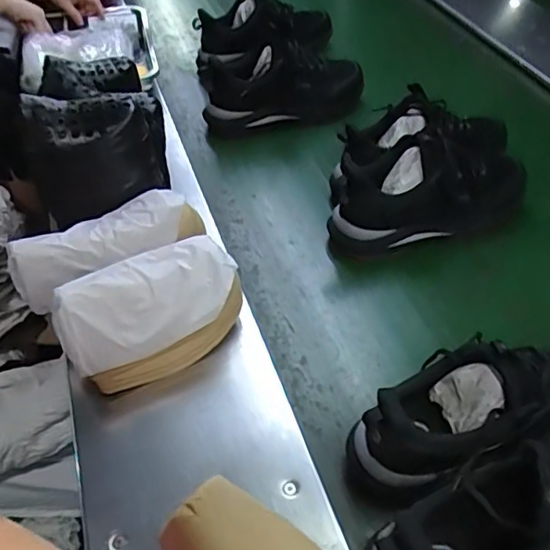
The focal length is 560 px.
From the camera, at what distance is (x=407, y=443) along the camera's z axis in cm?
53.7

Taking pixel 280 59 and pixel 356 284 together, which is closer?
pixel 356 284

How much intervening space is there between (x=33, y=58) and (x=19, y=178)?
266mm

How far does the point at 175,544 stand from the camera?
43.2 cm

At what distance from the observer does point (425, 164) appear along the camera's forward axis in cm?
77.7

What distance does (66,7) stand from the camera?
1.273 metres

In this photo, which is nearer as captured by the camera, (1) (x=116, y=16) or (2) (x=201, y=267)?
(2) (x=201, y=267)

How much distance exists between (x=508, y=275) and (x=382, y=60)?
928 mm

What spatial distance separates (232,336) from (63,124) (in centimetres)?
33.1

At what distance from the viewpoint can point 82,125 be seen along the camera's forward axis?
2.252ft

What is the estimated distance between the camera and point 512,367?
0.510 metres

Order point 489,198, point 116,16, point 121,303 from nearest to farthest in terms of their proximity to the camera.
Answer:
point 121,303 → point 489,198 → point 116,16

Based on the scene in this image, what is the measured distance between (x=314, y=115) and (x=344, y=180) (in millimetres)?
319

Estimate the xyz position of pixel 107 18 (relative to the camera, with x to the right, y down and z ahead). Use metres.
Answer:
(-0.344, -0.528, 1.161)

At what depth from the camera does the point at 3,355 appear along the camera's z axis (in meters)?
1.030

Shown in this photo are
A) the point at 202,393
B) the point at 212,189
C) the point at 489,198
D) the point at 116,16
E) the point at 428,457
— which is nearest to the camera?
the point at 428,457

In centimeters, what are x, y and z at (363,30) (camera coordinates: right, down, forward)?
(24.3, -67.3, 155.6)

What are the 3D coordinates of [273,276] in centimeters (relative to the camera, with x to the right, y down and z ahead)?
(-0.2, 0.3, 79.7)

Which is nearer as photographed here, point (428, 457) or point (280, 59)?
point (428, 457)

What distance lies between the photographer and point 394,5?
148.8 centimetres

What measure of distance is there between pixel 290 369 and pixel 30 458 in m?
0.588

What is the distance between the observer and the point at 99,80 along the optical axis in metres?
0.895

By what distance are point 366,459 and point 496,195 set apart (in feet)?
1.489
